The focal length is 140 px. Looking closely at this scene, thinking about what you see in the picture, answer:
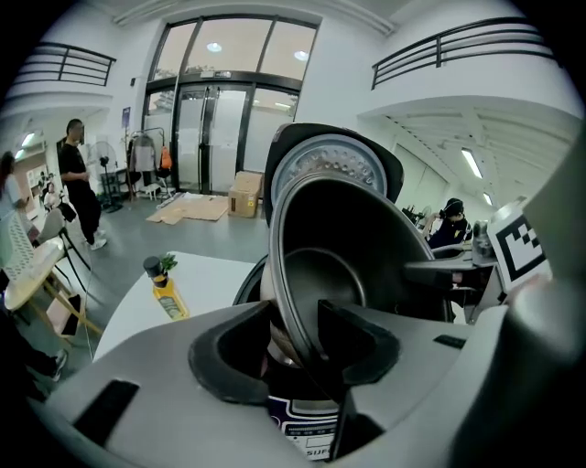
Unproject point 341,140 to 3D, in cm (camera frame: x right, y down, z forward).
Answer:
(7.8, -15.6, 19.7)

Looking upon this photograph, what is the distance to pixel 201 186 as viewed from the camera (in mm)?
2714

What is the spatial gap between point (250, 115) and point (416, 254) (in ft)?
10.790

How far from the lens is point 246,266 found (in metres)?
0.510

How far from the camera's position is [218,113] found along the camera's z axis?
2.019m

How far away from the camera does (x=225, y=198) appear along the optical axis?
9.297 ft

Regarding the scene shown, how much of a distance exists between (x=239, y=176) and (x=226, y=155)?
671mm

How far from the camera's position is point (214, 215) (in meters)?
2.219

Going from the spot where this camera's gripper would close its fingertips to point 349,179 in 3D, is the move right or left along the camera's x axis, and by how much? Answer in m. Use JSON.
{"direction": "right", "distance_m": 0.051}

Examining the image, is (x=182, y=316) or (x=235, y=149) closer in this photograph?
(x=182, y=316)

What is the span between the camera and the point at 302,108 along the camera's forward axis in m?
2.070

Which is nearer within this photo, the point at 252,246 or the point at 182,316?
the point at 182,316

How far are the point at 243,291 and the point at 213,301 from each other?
21.8 centimetres

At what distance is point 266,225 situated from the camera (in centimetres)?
234.3

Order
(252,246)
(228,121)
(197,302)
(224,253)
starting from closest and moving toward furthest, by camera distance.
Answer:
(197,302)
(224,253)
(252,246)
(228,121)

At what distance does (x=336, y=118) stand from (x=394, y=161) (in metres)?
2.986

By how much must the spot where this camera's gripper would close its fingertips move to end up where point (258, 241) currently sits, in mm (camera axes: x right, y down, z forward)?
(-511, 61, 1830)

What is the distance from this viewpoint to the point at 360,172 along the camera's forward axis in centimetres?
23.0

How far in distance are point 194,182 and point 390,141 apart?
4.577 m

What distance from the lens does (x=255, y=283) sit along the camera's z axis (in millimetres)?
239

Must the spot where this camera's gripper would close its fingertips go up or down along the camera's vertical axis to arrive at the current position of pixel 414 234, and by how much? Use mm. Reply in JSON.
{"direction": "up", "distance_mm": 53}

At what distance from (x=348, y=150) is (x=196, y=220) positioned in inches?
96.40

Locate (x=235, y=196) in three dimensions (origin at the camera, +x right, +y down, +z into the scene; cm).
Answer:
(-98.1, -64.1, 219.3)

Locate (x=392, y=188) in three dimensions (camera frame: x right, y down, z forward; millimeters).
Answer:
(193, -89, 230)

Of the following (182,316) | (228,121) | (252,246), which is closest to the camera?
(182,316)

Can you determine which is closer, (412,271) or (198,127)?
(412,271)

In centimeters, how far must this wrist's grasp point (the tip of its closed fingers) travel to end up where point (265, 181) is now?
21.0
